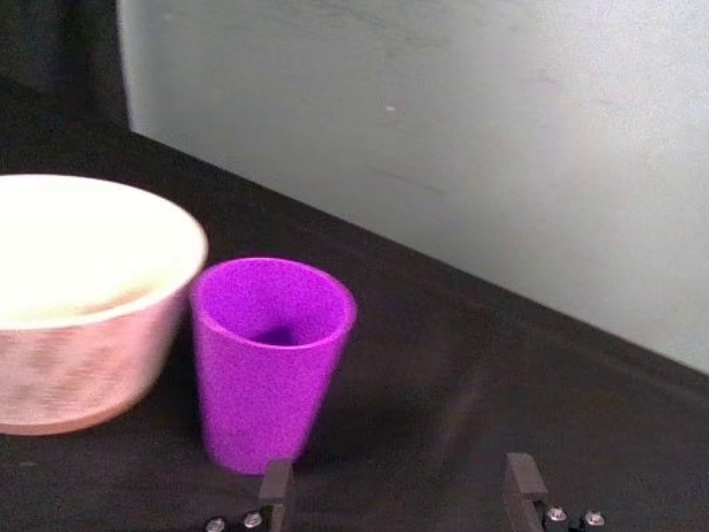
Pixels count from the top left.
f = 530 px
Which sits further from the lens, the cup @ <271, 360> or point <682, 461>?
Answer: Point <682, 461>.
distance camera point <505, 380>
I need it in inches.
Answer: 13.1 inches.
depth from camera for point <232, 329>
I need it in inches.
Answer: 9.5 inches.
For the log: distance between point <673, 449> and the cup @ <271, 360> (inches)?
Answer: 10.4 inches.
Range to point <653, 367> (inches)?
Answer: 14.9 inches.
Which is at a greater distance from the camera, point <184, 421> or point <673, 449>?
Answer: Point <673, 449>.
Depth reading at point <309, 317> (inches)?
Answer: 9.6 inches.
